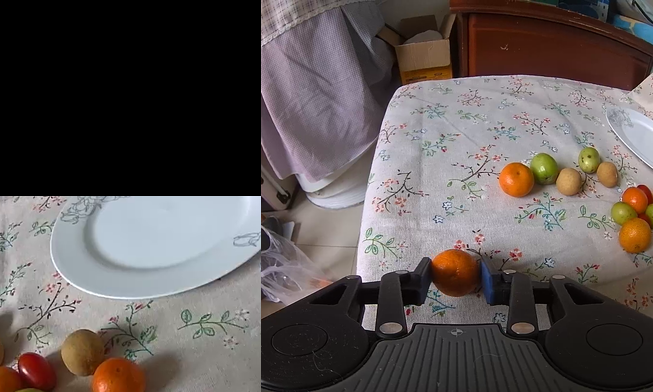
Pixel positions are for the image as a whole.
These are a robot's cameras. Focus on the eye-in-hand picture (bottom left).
The real width of the red tomato at [37, 371] is roughly 0.021 metres.
Weighing the plate at [92, 262] against the red tomato at [37, 371] for camera distance, the nearer is the red tomato.
The real-world length of the red tomato at [37, 371] comes to approximately 0.032 metres.
